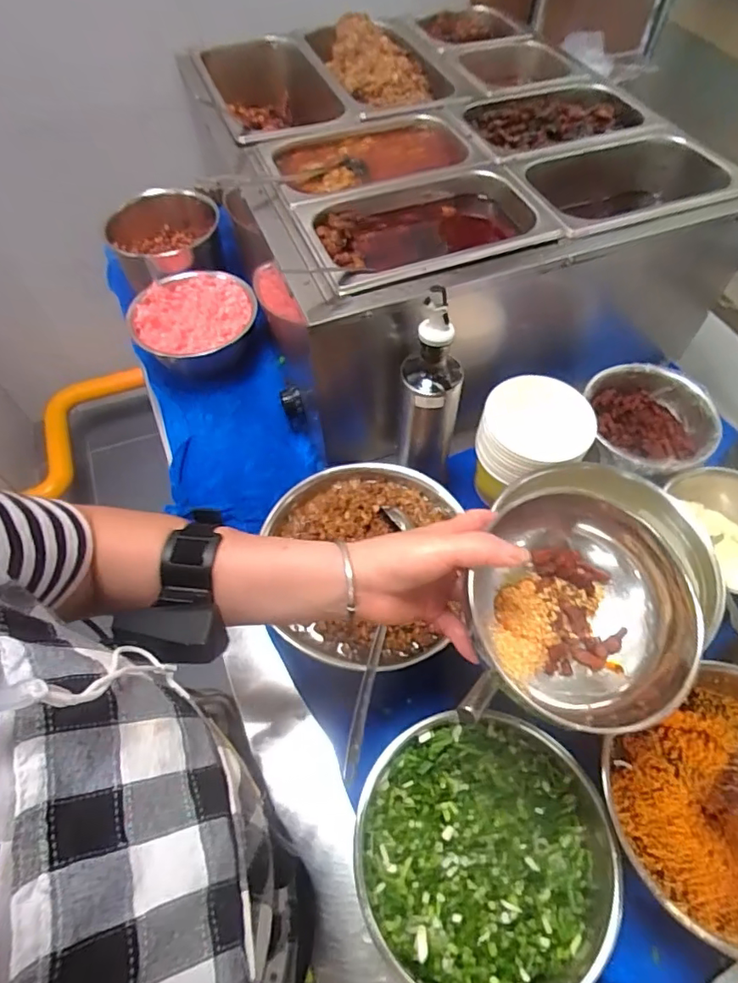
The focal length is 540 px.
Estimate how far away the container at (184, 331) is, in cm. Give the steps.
Endpoints: (127, 321), (256, 321)
Physical size ≈ 18.6 cm
Apparent size = 256 − 127 = 129 px
Distance from the camera = focal length × physical size / apparent size = 540 × 18.6 / 129 = 77.9 cm
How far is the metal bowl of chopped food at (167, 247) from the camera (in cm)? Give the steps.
Endpoints: (106, 243), (218, 208)
Physical size ≈ 18.3 cm
Apparent size = √((218 − 106)² + (243 − 208)²) = 117 px
Distance from the camera = focal length × physical size / apparent size = 540 × 18.3 / 117 = 84.5 cm
